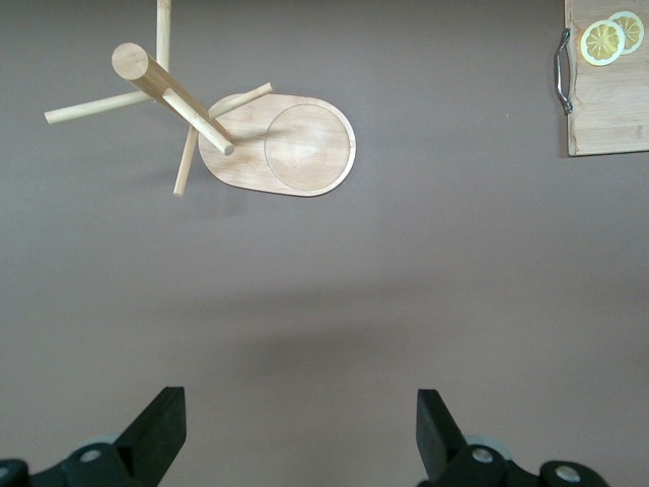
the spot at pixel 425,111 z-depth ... 55.9 centimeters.
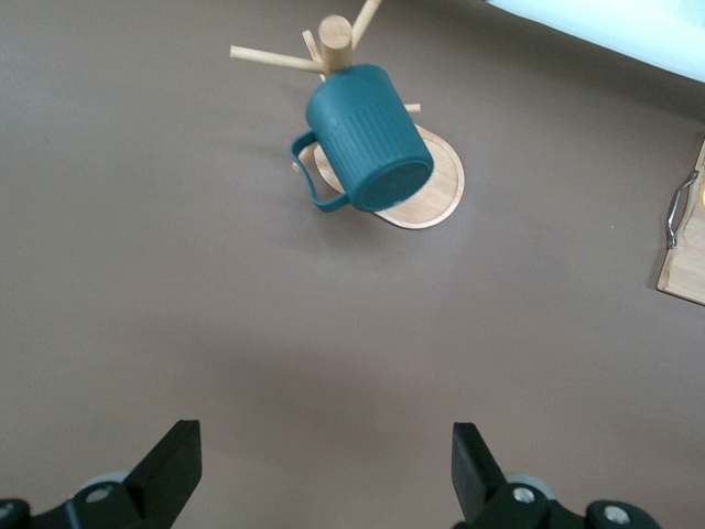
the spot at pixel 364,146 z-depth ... 34.1 centimeters.
